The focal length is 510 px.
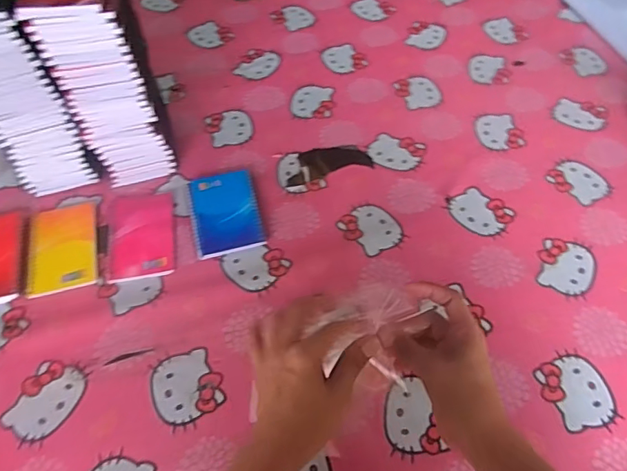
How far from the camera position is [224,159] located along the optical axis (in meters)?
0.784

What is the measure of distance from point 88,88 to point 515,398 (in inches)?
24.13

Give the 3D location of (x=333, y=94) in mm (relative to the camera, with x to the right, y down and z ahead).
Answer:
(35, -240, 859)

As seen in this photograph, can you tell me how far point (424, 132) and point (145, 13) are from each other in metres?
0.620

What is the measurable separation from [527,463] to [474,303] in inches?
10.35

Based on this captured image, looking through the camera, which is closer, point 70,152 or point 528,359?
point 528,359

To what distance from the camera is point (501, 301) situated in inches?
24.99

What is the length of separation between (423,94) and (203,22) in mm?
464

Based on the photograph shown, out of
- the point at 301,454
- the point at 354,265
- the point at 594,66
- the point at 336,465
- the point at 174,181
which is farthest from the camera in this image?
the point at 594,66

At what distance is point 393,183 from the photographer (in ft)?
2.436

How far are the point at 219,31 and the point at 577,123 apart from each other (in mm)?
670

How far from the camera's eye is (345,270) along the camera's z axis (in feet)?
2.179

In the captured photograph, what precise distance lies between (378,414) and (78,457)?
316 millimetres

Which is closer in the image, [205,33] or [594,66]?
[594,66]

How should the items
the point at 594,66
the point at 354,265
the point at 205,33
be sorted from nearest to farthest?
the point at 354,265
the point at 594,66
the point at 205,33

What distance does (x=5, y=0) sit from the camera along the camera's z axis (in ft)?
1.864

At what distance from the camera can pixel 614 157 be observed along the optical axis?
0.756 metres

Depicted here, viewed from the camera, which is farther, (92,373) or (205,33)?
(205,33)

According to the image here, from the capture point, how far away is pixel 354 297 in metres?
0.644

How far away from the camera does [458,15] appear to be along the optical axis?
3.225 feet

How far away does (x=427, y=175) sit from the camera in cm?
75.0

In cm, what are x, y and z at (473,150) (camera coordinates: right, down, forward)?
(25.0, -13.3, 77.7)

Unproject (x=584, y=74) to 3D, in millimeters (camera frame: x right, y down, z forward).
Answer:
(484, -287, 872)
